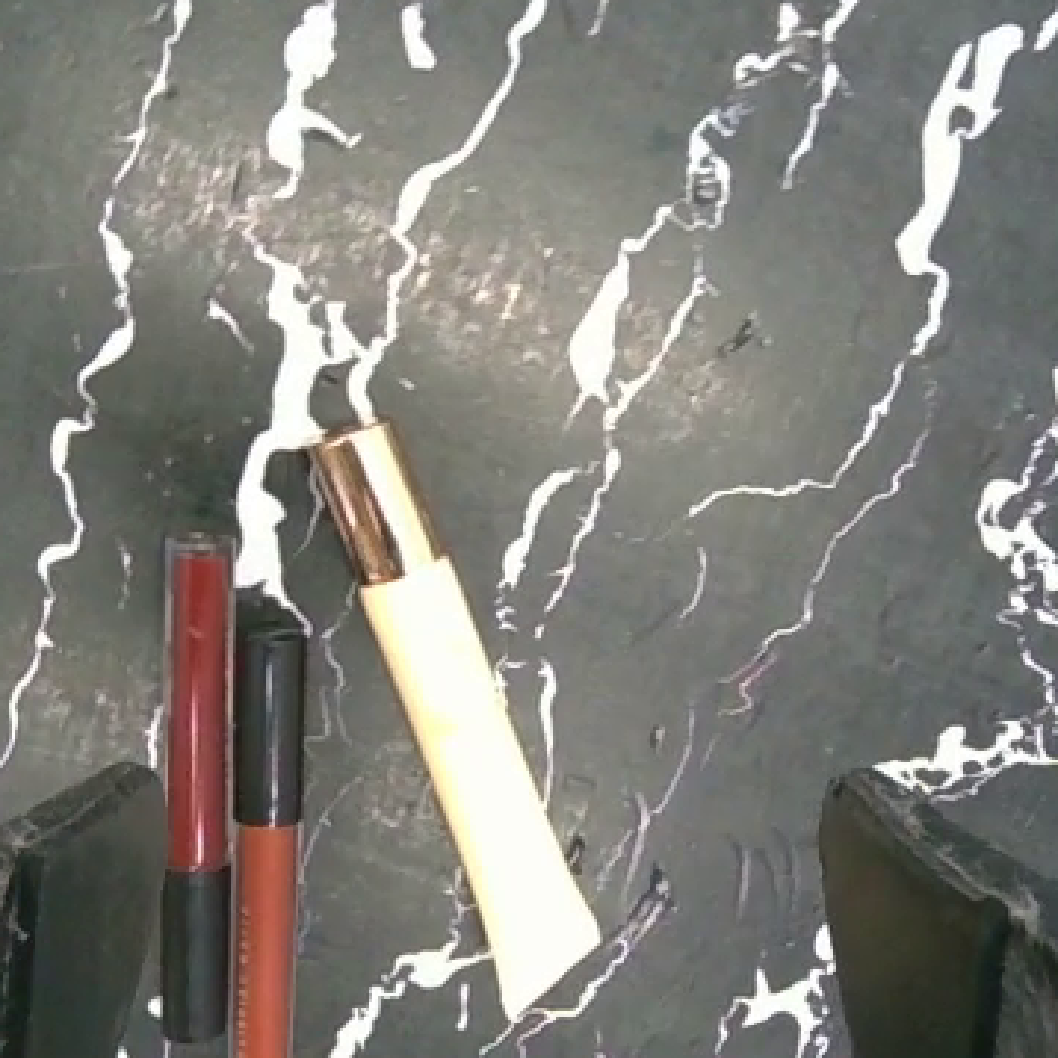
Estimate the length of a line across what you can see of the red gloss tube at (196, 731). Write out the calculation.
Real size ≈ 10.4 cm
Edge pixels: (193, 1041), (198, 533)
Apparent size = √((198 - 193)² + (1041 - 533)²) = 508 px
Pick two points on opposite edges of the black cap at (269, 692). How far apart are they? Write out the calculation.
Real size ≈ 4.1 cm
Edge pixels: (266, 826), (271, 619)
Apparent size = √((271 - 266)² + (826 - 619)²) = 207 px
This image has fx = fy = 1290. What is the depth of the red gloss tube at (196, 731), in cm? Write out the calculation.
Distance from the camera = focal length × real size / apparent size = 1290 × 10.4 / 508 = 26.4 cm
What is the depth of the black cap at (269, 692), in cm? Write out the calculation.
Distance from the camera = focal length × real size / apparent size = 1290 × 4.1 / 207 = 25.6 cm
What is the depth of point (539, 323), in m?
0.254
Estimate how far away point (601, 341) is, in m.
0.258
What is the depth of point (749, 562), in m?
0.275
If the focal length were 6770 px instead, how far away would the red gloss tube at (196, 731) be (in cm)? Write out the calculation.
Distance from the camera = focal length × real size / apparent size = 6770 × 10.4 / 508 = 138.6 cm
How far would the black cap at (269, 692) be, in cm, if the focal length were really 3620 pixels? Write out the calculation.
Distance from the camera = focal length × real size / apparent size = 3620 × 4.1 / 207 = 71.7 cm
